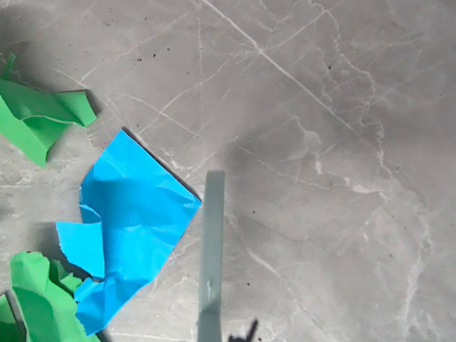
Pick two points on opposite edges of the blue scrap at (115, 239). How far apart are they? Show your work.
Physical size ≈ 5.7 cm
Opposite edges: (81, 216), (160, 269)
Size in the image = √((160 − 81)² + (269 − 216)²) = 95 px
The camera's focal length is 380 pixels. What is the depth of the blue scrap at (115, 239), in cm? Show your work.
Depth = focal length × physical size ÷ size in the image = 380 × 5.7 ÷ 95 = 22.8 cm
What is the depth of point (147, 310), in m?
0.241
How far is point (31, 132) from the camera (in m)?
0.241
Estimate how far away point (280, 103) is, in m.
0.246
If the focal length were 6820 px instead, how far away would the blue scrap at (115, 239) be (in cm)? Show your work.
Depth = focal length × physical size ÷ size in the image = 6820 × 5.7 ÷ 95 = 409.2 cm
